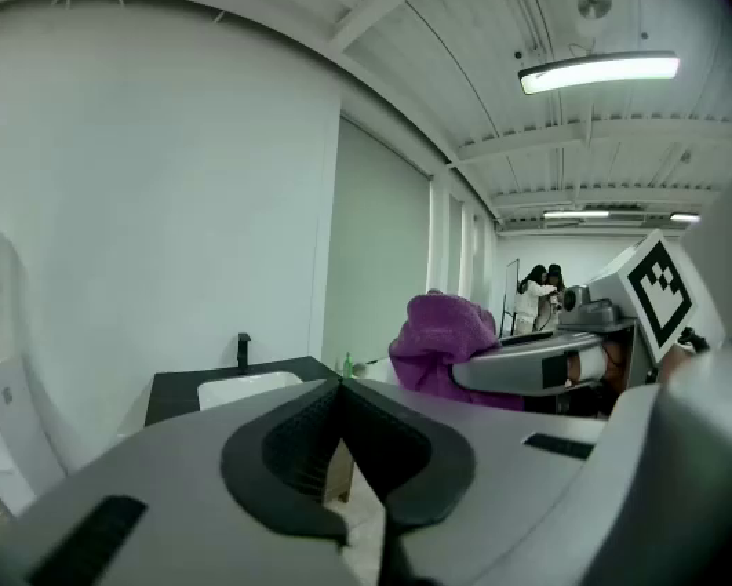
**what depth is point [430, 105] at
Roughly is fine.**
approx. 1.6 meters

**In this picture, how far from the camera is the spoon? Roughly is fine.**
I can't tell, because I don't see any spoon.

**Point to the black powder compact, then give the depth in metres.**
I can't spot any black powder compact.

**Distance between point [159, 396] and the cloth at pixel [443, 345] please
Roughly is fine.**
approx. 1.0 meters

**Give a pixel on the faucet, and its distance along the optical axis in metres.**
[243, 348], 0.8 meters

